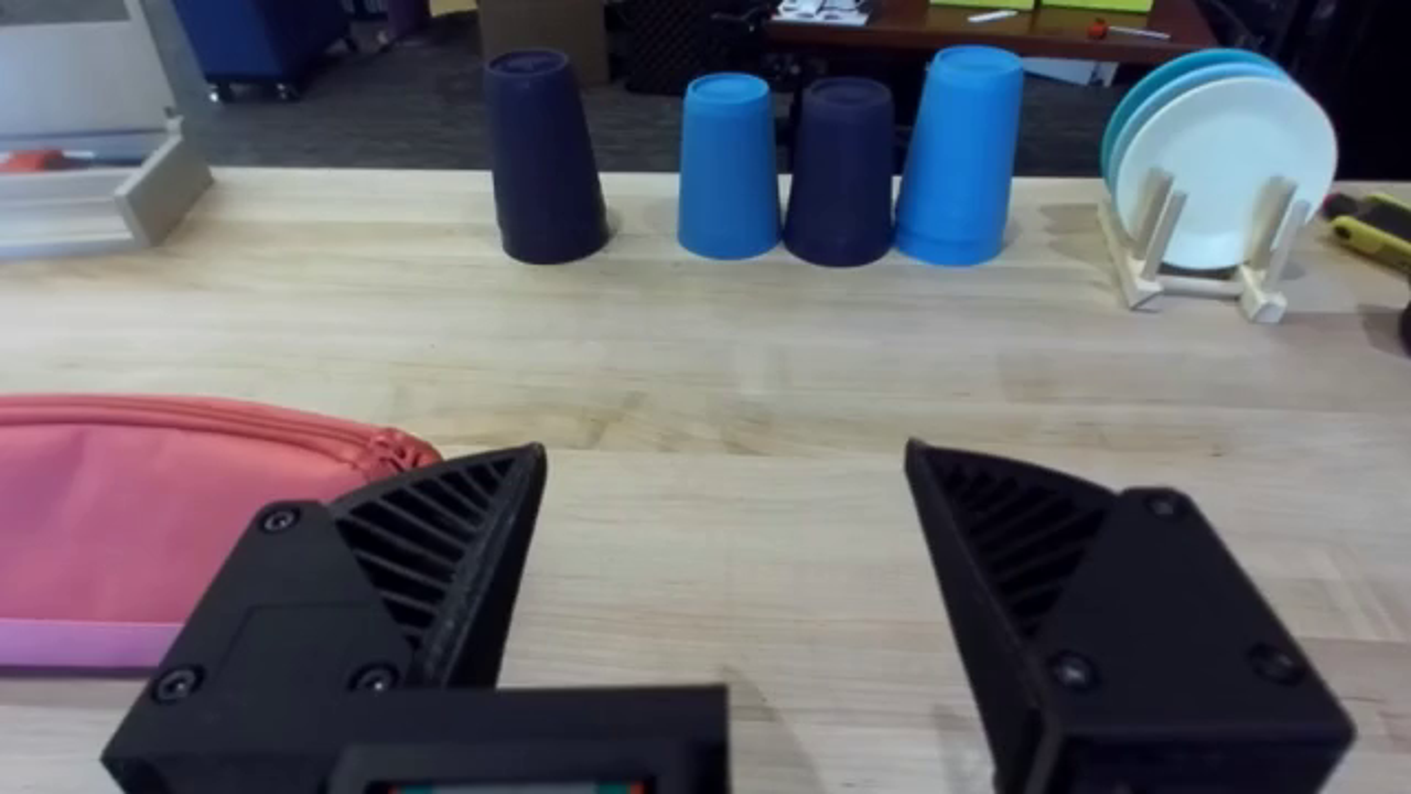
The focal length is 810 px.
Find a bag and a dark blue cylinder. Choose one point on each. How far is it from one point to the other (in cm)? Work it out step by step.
Bag: pixel (139, 475), depth ≈ 29.3 cm
Dark blue cylinder: pixel (552, 210), depth ≈ 52.1 cm
Difference in the image plane ≈ 17.9 cm
Depth difference = 52.1 − 29.3 = 22.8 cm
Straight-line distance = √(difference in the image plane² + depth difference²) = √(17.9² + 22.8²) = 29.0 cm
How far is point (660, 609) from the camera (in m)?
0.335
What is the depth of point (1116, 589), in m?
0.120
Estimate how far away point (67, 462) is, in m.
0.295
